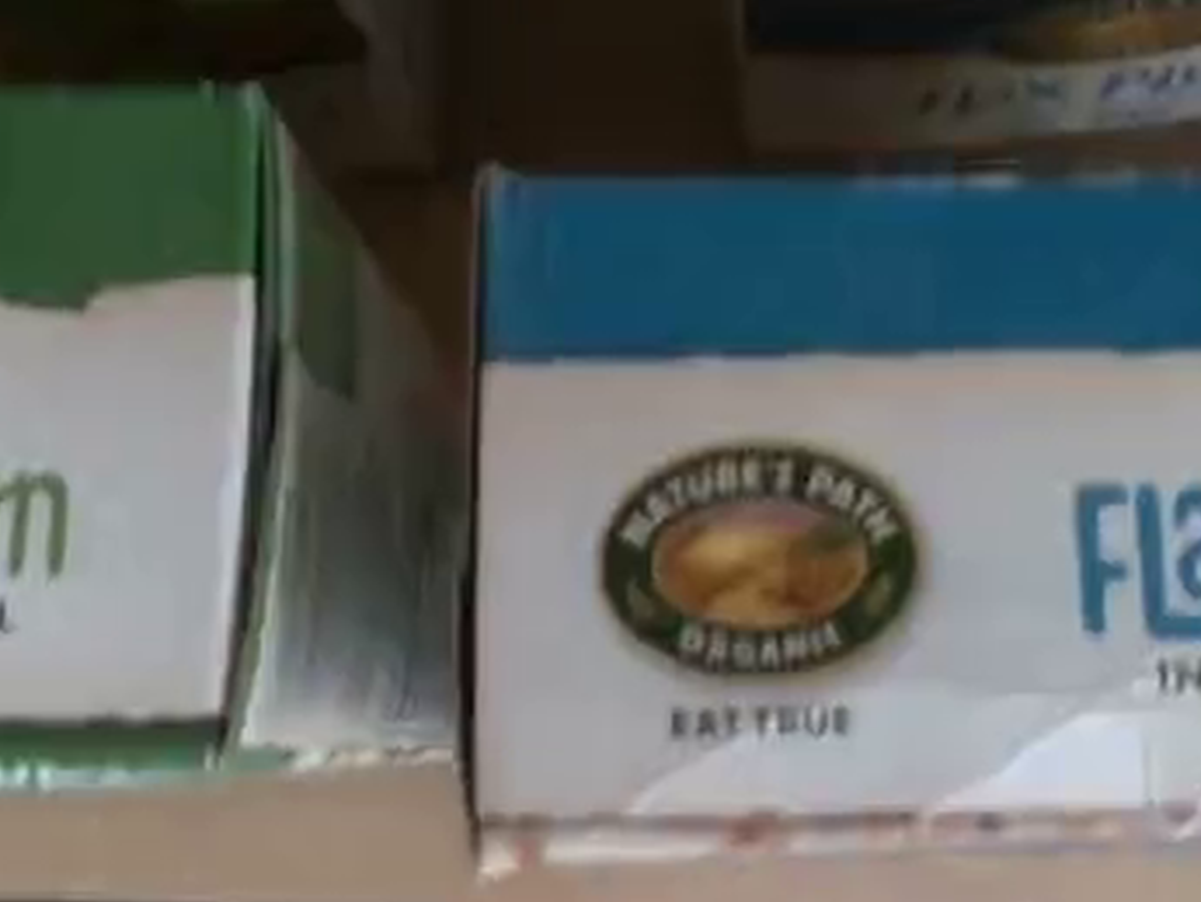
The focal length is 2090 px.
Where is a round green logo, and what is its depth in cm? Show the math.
Pixel: (757, 558)
Edges: (603, 560), (917, 560)
Size in the image = 917 - 603 = 314 px
Actual size ≈ 2.9 cm
Distance = focal length · actual size / size in the image = 2090 · 2.9 / 314 = 19.3 cm
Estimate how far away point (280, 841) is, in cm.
38.9
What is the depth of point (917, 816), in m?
0.189
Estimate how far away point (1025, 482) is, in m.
0.194
